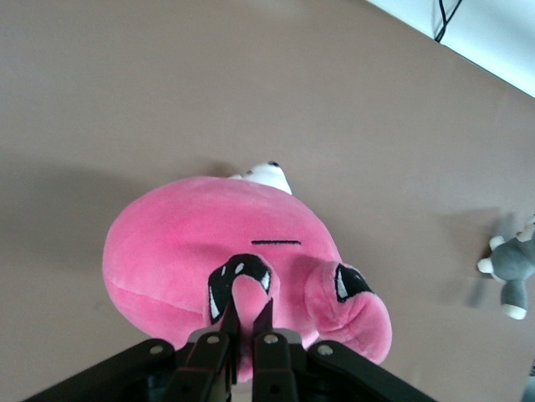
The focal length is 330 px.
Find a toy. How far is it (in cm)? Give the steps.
Pixel: (201, 242)
Edges: (104, 246), (345, 264)
Apparent size = sqrt((345 - 104)^2 + (264 - 246)^2) = 242 px
Actual size ≈ 14.9 cm
Depth = focal length * actual size / apparent size = 330 * 14.9 / 242 = 20.3 cm
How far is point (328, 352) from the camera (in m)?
0.108
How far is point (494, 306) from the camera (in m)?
0.931
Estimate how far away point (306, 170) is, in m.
0.648
